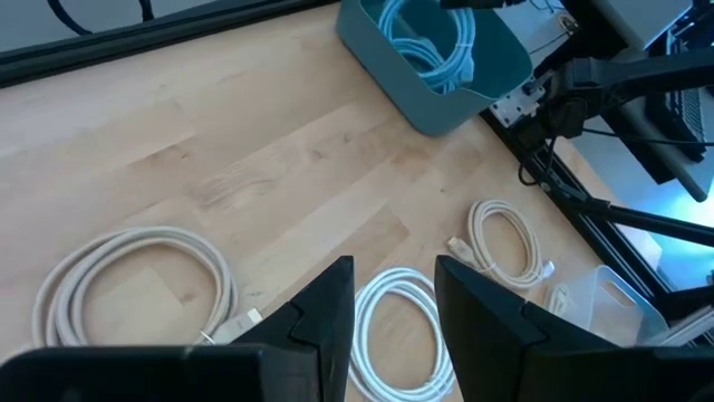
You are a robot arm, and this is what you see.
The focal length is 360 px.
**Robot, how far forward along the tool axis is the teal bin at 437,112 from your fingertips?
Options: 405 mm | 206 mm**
405 mm

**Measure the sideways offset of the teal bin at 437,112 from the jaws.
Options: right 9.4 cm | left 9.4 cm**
right 9.4 cm

